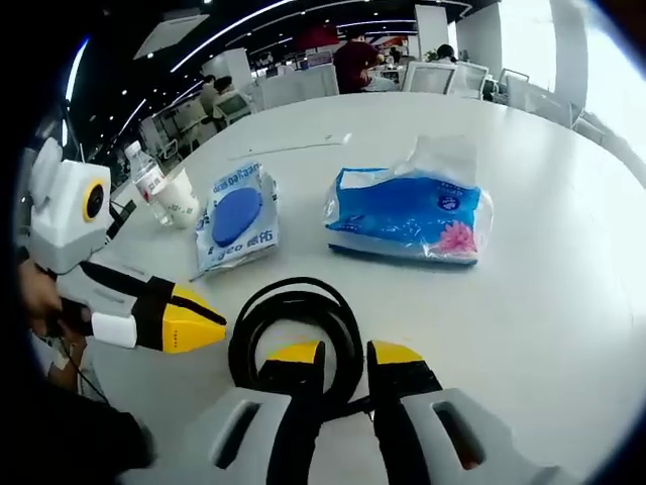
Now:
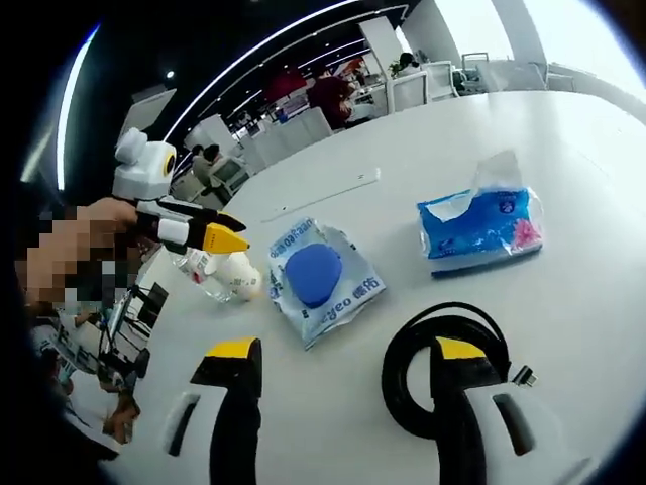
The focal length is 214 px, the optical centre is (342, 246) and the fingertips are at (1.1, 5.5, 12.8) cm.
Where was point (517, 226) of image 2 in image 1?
[451, 228]
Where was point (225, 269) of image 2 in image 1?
[167, 193]
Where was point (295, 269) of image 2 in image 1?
[223, 207]
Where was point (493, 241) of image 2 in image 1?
[409, 234]
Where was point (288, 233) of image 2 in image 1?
[234, 173]
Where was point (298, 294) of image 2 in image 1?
[213, 230]
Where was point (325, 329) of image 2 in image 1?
[210, 267]
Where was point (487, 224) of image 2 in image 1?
[412, 213]
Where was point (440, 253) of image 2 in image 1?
[340, 225]
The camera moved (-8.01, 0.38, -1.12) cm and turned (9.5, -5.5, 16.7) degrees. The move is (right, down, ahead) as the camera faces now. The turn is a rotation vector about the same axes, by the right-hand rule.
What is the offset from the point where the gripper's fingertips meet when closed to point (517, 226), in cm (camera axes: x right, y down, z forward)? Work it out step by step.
Match in image 1: (451, 228)
Lens distortion: too large to triangulate
Estimated depth ≈ 16.9 cm
Right of the camera ≈ 18.5 cm
Down from the camera ≈ -2.0 cm
Offset = (right, down, depth) − fingertips = (18.5, -2.0, 16.9) − (1.1, 5.5, 12.8) = (17.4, -7.5, 4.1) cm
Between the fingers? no
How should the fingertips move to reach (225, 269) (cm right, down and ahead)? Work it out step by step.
Match in image 1: (167, 193)
Lens distortion: too large to triangulate
Estimated depth ≈ 27.2 cm
Right of the camera ≈ -16.7 cm
Down from the camera ≈ 3.3 cm
Offset = (right, down, depth) − fingertips = (-16.7, 3.3, 27.2) − (1.1, 5.5, 12.8) = (-17.8, -2.2, 14.4) cm
Between the fingers? no
